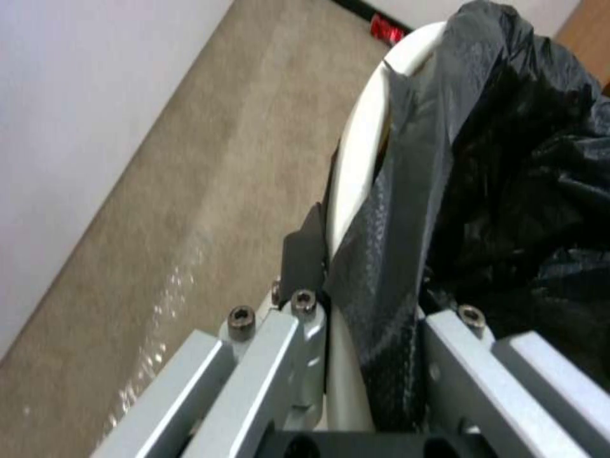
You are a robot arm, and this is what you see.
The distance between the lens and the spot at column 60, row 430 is 37.5 centimeters.
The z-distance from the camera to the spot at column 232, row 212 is 61.0 centimeters.
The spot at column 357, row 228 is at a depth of 10.3 centimeters.
